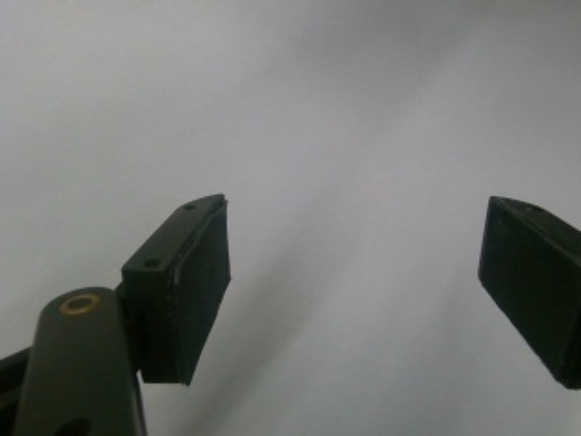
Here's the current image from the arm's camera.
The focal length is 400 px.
**Question:** Camera distance of the spot at (267,269) (mm)? Number only.
**Answer:** 153

**Question:** In terms of distance from the camera, does the spot at (160,80) exceed the spot at (456,378)? True or false?
**Answer:** true

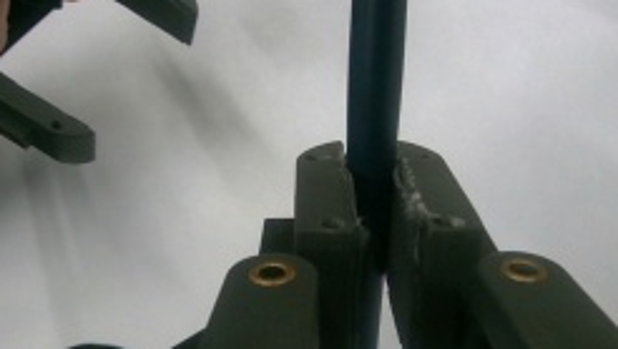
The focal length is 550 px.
**Question:** Camera distance of the spot at (543,317) (mm)? Number only.
**Answer:** 63

**Question:** In terms of distance from the camera, does the spot at (327,207) exceed the spot at (307,79)? True or false?
**Answer:** false

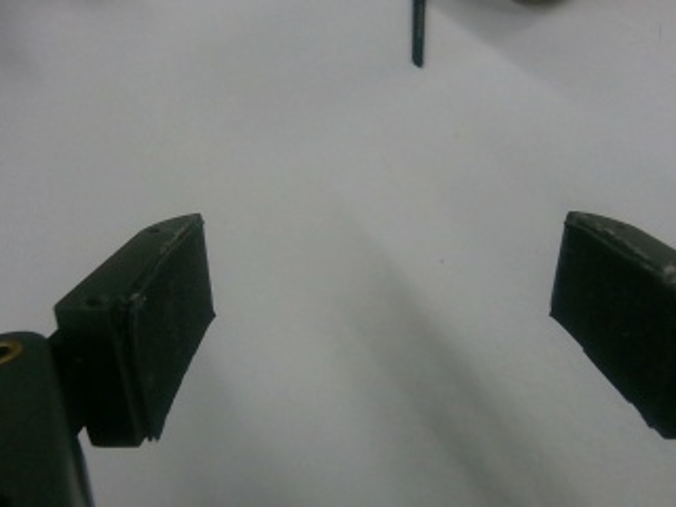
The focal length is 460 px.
**Question:** Camera distance of the spot at (115,144) (mm)? Number only.
**Answer:** 216

**Question:** In terms of distance from the camera, does the spot at (155,94) exceed the spot at (94,231)? True or false?
**Answer:** true

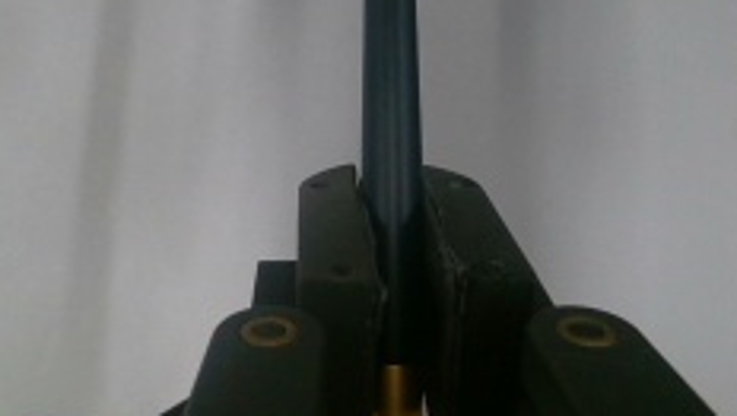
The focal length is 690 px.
**Question:** Camera distance of the spot at (468,96) (mm)? Number only.
**Answer:** 187

**Question:** In terms of distance from the camera, does the spot at (351,268) exceed the spot at (306,141)? True or false?
**Answer:** false

